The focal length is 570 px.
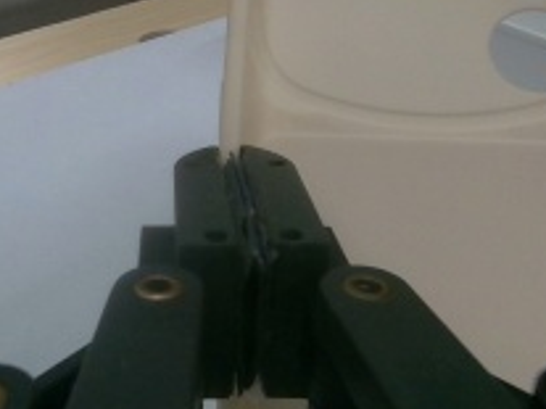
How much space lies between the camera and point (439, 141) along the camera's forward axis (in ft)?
0.38

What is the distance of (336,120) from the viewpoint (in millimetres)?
122

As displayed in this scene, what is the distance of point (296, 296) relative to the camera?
0.07 metres

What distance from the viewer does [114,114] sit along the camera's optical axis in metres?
0.35

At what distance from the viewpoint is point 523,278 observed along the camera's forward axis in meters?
0.11

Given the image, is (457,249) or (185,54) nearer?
(457,249)

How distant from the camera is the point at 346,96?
0.12 metres

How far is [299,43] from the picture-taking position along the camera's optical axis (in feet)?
0.41

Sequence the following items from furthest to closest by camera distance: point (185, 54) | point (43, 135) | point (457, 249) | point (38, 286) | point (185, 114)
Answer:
1. point (185, 54)
2. point (185, 114)
3. point (43, 135)
4. point (38, 286)
5. point (457, 249)

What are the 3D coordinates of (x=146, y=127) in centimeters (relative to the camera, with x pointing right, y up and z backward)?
(-7.8, 4.7, -34.4)

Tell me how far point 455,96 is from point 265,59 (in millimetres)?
38

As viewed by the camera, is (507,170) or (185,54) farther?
(185,54)

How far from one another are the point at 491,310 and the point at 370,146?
0.04 meters

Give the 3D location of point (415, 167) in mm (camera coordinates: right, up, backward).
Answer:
(27, 7, -116)

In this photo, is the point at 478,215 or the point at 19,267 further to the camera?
the point at 19,267

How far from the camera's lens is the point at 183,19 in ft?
1.65

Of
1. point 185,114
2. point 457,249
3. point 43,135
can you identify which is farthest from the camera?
point 185,114

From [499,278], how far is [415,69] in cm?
4.3

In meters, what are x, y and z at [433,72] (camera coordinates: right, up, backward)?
(0.031, 0.027, -0.119)

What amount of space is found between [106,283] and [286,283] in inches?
7.89

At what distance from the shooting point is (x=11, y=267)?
0.827 feet

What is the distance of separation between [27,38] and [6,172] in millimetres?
196

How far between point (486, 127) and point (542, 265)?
0.03 m
